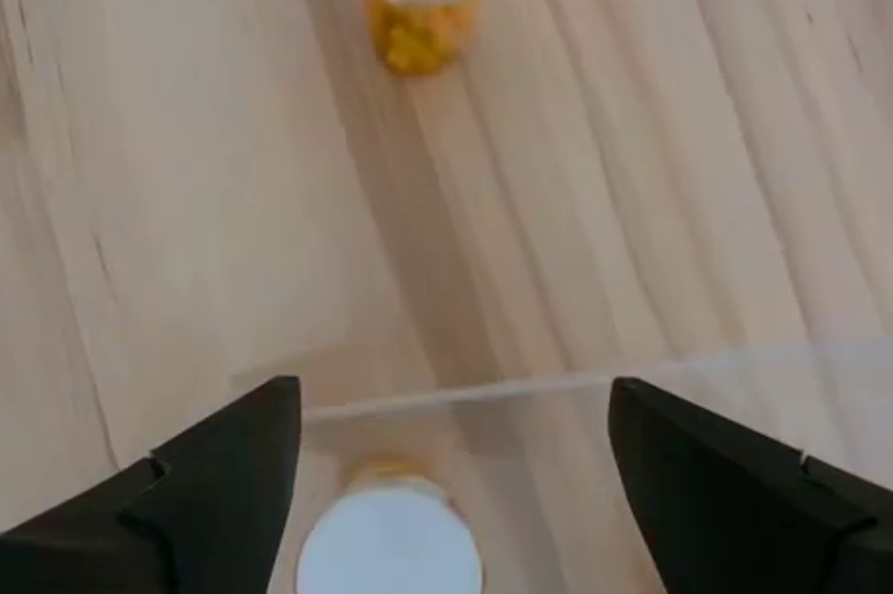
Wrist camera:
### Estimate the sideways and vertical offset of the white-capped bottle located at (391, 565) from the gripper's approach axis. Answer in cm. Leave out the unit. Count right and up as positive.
[-1.4, -6.0]

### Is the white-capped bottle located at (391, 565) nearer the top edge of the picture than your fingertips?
no

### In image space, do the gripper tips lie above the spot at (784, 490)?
yes

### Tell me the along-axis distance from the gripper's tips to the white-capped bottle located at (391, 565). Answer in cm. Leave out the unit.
2.4

